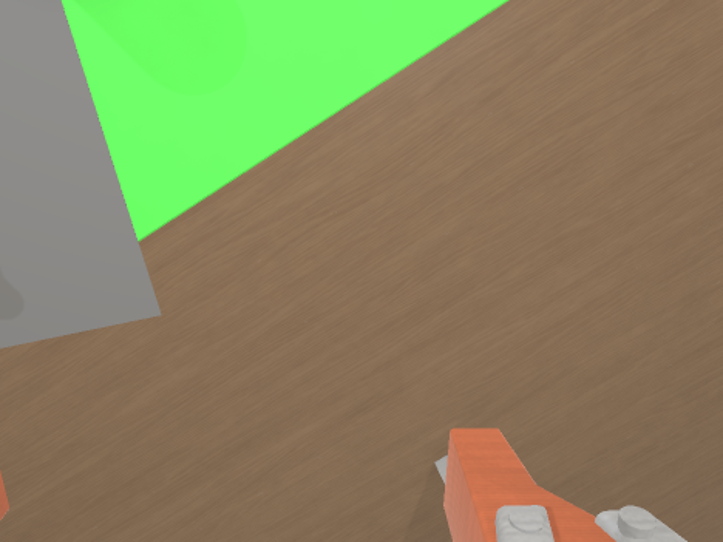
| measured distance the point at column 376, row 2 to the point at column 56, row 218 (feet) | 1.0 |
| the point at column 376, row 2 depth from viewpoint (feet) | 1.5 |
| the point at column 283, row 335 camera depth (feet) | 4.8 |
